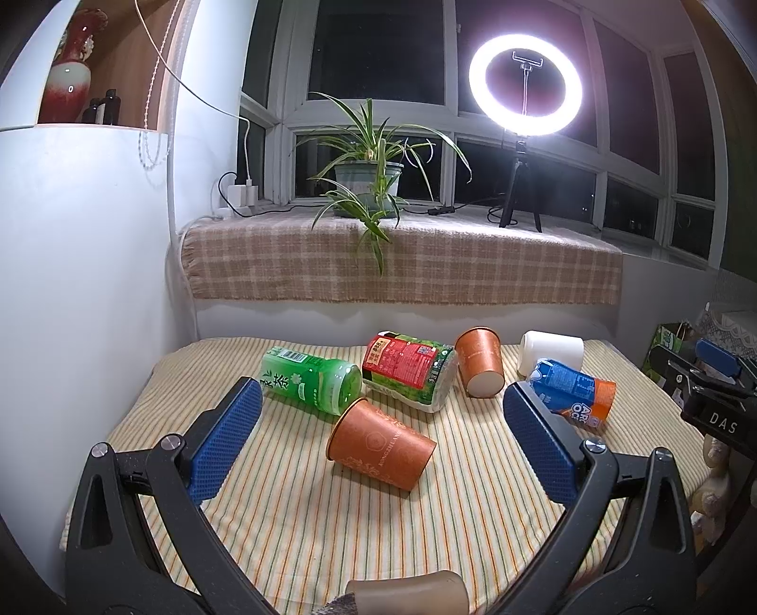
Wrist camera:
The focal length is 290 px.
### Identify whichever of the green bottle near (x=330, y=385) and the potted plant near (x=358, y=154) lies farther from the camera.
potted plant

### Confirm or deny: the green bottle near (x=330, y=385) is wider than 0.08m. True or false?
false

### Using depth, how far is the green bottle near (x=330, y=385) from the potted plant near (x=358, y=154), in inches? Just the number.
17.1

